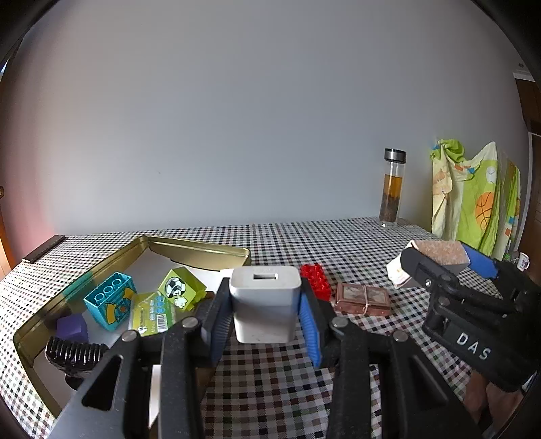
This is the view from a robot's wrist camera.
Q1. What's the z-distance of the point at 112,126 from the camera (mm)? Roughly is fine.
A1. Approximately 378 mm.

Q2. What's the z-distance of the point at 303,352 from the camera (mm)? Roughly is fine.
A2. Approximately 176 mm.

Q3. What's the z-distance of the point at 143,251 from the camera (mm)? Roughly is fine.
A3. Approximately 309 mm.

Q4. What's the z-distance of the point at 377,232 from the camera (mm)? Roughly is fine.
A4. Approximately 464 mm.

Q5. What's the z-distance of the point at 308,97 from the camera (mm)? Roughly is fine.
A5. Approximately 422 mm.

Q6. What's the z-distance of the point at 359,303 from the camera (mm)? Roughly is fine.
A6. Approximately 214 mm.

